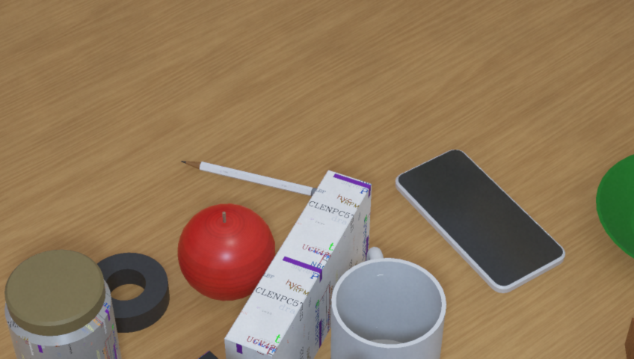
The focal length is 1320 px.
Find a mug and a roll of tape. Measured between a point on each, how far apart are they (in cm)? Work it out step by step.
Mug: at (386, 311), depth ~ 100.0 cm
Roll of tape: at (142, 277), depth ~ 105.4 cm
Difference in the image plane ~ 19.3 cm
Depth difference = 105.4 - 100.0 = 5.4 cm
Straight-line distance = sqrt(difference in the image plane**2 + depth difference**2) = sqrt(19.3**2 + 5.4**2) = 20.0 cm
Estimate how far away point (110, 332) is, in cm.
92.0
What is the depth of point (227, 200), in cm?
113.3
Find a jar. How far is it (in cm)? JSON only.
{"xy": [60, 308], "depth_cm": 88.4}
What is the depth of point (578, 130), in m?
1.194
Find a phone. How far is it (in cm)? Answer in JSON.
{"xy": [480, 221], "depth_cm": 110.6}
